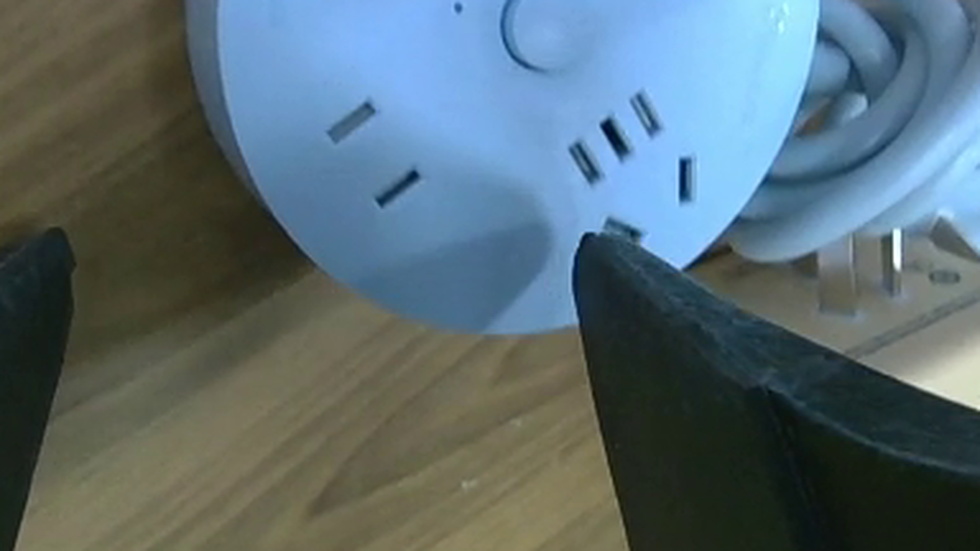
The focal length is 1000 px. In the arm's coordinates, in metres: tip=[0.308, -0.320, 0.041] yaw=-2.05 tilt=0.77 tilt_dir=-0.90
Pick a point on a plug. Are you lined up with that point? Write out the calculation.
Plug: pixel (963, 332)
Going straight down, the gripper lands at: (322, 253)
Offset right in the picture ≈ 0.110 m
Offset up in the picture ≈ -0.022 m
Picture right, in the arm's axes = (cos(yaw), sin(yaw)) = (cos(-2.05), sin(-2.05)) = (-0.461, -0.887)
Picture up, in the arm's axes = (-sin(yaw), cos(yaw)) = (0.887, -0.461)
Move = offset right × picture right + offset up × picture up = 0.110 × (-0.461, -0.887) + (-0.022) × (0.887, -0.461) = (-0.070, -0.087) m
Goal = tip + move = (0.308, -0.320) + (-0.070, -0.087) = (0.238, -0.407) m
Length of the move = √((-0.070)² + (-0.087)²) = 0.112 m
Lined up (within 0.02 m)? 0.112 ≥ 0.02, so no
